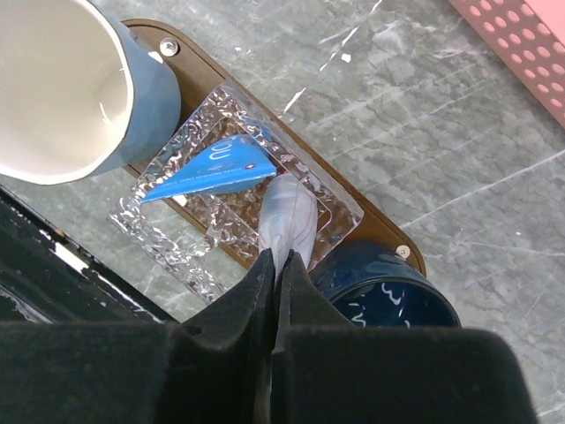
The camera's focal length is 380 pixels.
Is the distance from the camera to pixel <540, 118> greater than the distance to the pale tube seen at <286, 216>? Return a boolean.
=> true
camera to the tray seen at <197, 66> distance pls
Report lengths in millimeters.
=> 265 millimeters
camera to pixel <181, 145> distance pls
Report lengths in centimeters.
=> 20 centimeters
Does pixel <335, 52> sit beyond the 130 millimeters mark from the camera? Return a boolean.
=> true
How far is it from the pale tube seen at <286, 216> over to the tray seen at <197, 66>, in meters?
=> 0.16 meters
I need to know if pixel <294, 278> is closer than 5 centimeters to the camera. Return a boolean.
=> false
